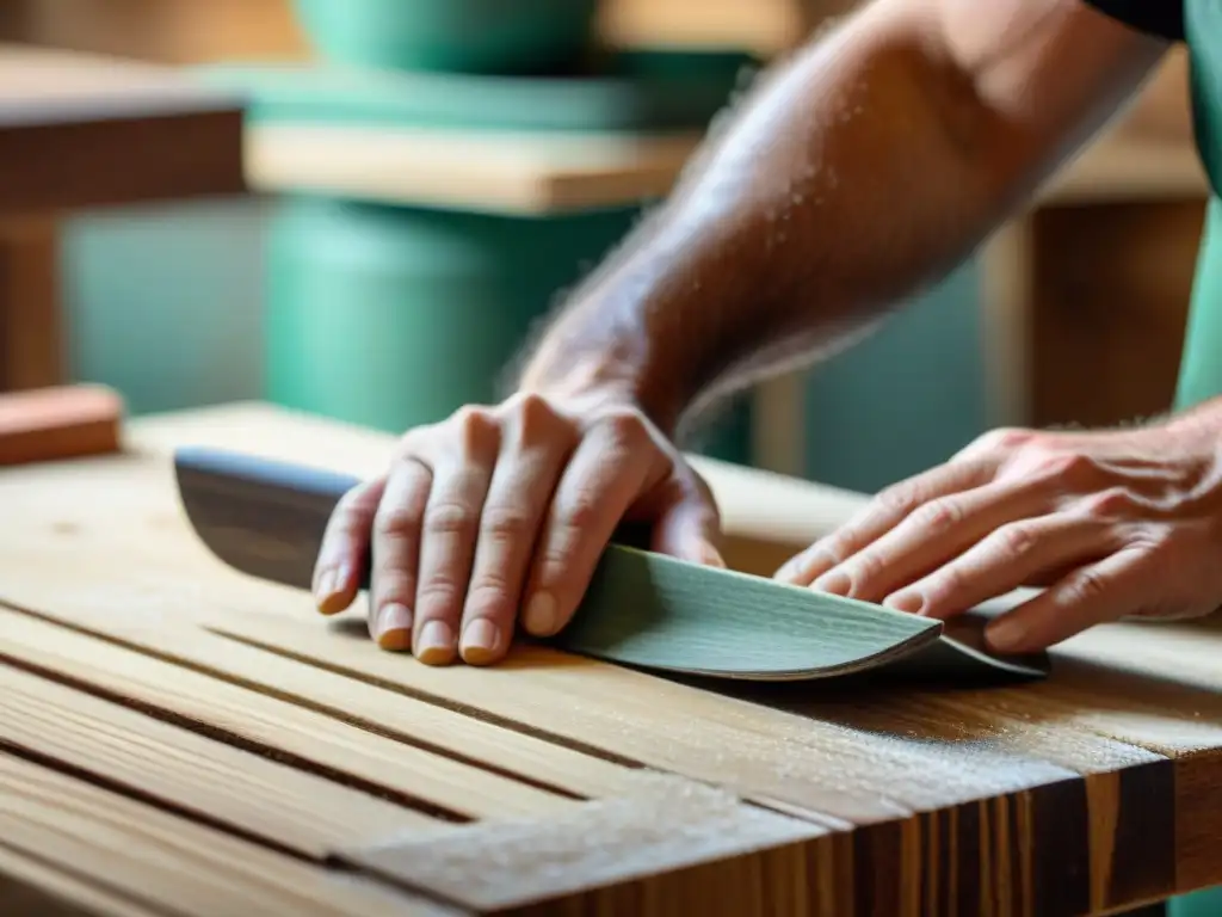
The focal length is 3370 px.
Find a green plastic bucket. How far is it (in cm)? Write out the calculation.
Pixel: (412, 302)
Edges: (265, 343), (635, 214)
Span in the image = sqrt((635 - 265)^2 + (343 - 214)^2) = 392 px
Real span ≈ 27.0 cm
Distance from the camera = focal length * real span / span in the image = 3370 * 27.0 / 392 = 232.1 cm
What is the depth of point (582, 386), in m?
1.510
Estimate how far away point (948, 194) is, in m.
1.630
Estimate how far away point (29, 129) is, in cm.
204.1
